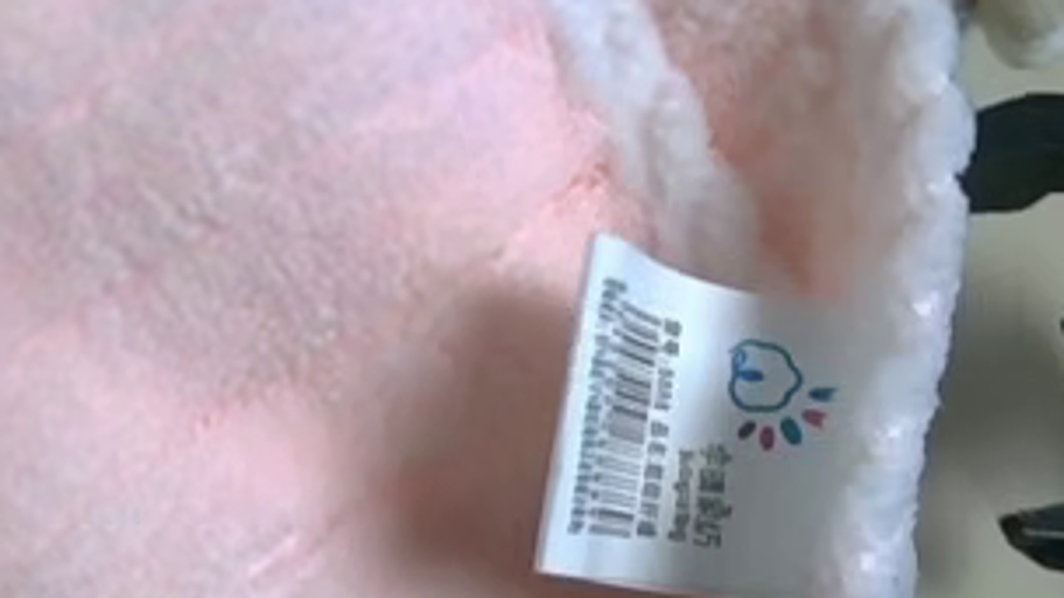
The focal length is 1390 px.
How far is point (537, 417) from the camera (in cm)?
13.1
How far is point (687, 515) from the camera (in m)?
0.118
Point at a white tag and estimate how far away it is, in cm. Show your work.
Position in the image: (705, 393)
Edges: (566, 402), (831, 448)
Size in pixels = √((831 - 566)² + (448 - 402)²) = 269 px
Physical size ≈ 2.3 cm
Depth = focal length × physical size / size in pixels = 1390 × 2.3 / 269 = 11.9 cm
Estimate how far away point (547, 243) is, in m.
0.137
